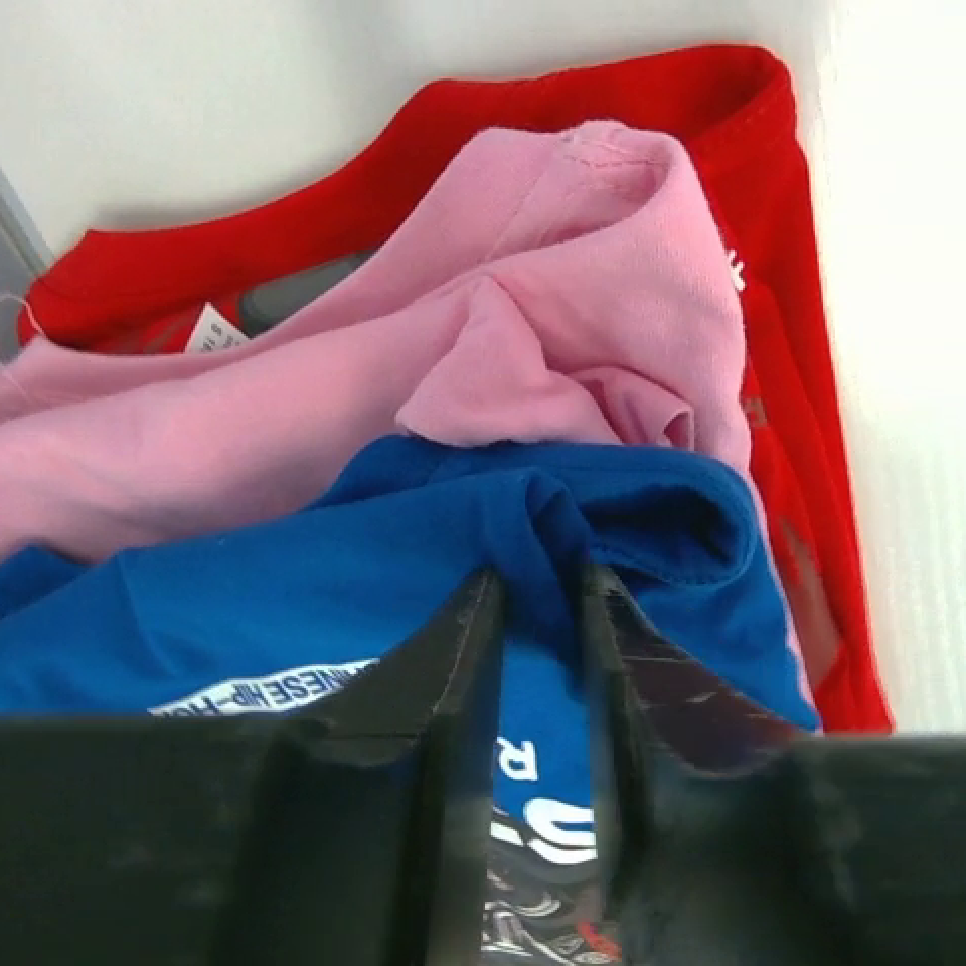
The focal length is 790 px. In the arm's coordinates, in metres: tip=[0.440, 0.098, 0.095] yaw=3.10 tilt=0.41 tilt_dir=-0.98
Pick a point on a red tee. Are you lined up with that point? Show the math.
Red tee: pixel (687, 101)
Going straight down, the gripper lands at: (540, 585)
Gap right in the image ≈ 0.015 m
Gap up in the image ≈ 0.079 m
Image right, in the arm's axes = (cos(yaw), sin(yaw)) = (cos(3.10), sin(3.10)) = (-0.999, 0.042)
Image up, in the arm's axes = (-sin(yaw), cos(yaw)) = (-0.042, -0.999)
Move = gap right × image right + gap up × image up = 0.015 × (-0.999, 0.042) + 0.079 × (-0.042, -0.999) = (-0.018, -0.078) m
New position = tip + move = (0.440, 0.098) + (-0.018, -0.078) = (0.422, 0.020) m
Length of the move = √((-0.018)² + (-0.078)²) = 0.080 m
Lined up (within 0.02 m)? 0.080 ≥ 0.02, so no
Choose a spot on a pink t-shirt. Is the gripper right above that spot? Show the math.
Pink t-shirt: pixel (486, 323)
Going straight down, the gripper lands at: (540, 585)
Gap right in the image ≈ -0.016 m
Gap up in the image ≈ 0.043 m
Image right, in the arm's axes = (cos(yaw), sin(yaw)) = (cos(3.10), sin(3.10)) = (-0.999, 0.042)
Image up, in the arm's axes = (-sin(yaw), cos(yaw)) = (-0.042, -0.999)
Move = gap right × image right + gap up × image up = -0.016 × (-0.999, 0.042) + 0.043 × (-0.042, -0.999) = (0.014, -0.044) m
New position = tip + move = (0.440, 0.098) + (0.014, -0.044) = (0.454, 0.054) m
Length of the move = √(0.014² + (-0.044)²) = 0.046 m
Lined up (within 0.02 m)? 0.046 ≥ 0.02, so no
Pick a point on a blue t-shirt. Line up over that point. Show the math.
Blue t-shirt: pixel (244, 604)
Going straight down, the gripper lands at: (540, 585)
Gap right in the image ≈ -0.068 m
Gap up in the image ≈ -0.019 m
Image right, in the arm's axes = (cos(yaw), sin(yaw)) = (cos(3.10), sin(3.10)) = (-0.999, 0.042)
Image up, in the arm's axes = (-sin(yaw), cos(yaw)) = (-0.042, -0.999)
Move = gap right × image right + gap up × image up = -0.068 × (-0.999, 0.042) + (-0.019) × (-0.042, -0.999) = (0.069, 0.016) m
New position = tip + move = (0.440, 0.098) + (0.069, 0.016) = (0.509, 0.114) m
Length of the move = √(0.069² + 0.016²) = 0.071 m
Lined up already (within 0.02 m)? 0.071 ≥ 0.02, so no
